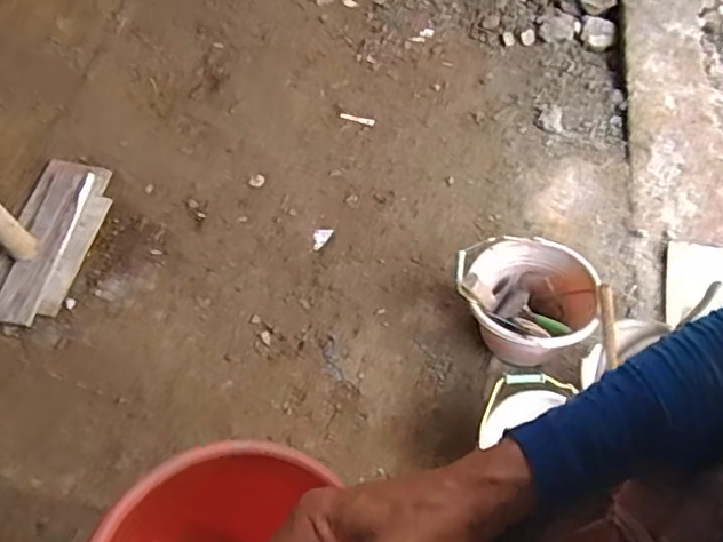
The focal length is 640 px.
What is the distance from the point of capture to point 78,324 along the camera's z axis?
1526mm

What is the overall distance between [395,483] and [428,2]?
197.0 cm

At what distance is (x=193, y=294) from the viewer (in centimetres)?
158.3

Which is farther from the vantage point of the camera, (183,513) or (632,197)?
(632,197)

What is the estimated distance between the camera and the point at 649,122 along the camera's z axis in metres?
1.75

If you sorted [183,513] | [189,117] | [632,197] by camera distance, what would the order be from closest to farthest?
[183,513] < [632,197] < [189,117]

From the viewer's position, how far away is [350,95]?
1.86 m

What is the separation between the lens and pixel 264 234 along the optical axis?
1659 millimetres

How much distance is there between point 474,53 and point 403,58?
8.77 inches

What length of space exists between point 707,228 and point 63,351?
157.4 cm

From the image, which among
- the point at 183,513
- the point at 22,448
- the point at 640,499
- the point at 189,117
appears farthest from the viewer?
the point at 189,117

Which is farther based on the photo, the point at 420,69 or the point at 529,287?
the point at 420,69

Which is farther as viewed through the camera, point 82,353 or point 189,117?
point 189,117

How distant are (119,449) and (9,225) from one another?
0.56 m

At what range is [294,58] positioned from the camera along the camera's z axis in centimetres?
195.2

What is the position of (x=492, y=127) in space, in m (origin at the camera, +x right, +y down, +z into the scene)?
(0.375, -0.411, 1.804)

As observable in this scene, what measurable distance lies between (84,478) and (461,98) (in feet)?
4.48

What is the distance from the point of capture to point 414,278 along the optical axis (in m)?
1.55

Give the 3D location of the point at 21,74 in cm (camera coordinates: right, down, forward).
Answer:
(-100.5, -58.2, 193.8)

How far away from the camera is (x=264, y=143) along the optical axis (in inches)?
70.40

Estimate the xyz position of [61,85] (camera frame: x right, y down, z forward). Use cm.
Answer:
(-88.5, -55.0, 192.9)

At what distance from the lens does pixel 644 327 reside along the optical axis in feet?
4.24

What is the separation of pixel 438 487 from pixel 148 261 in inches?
55.06
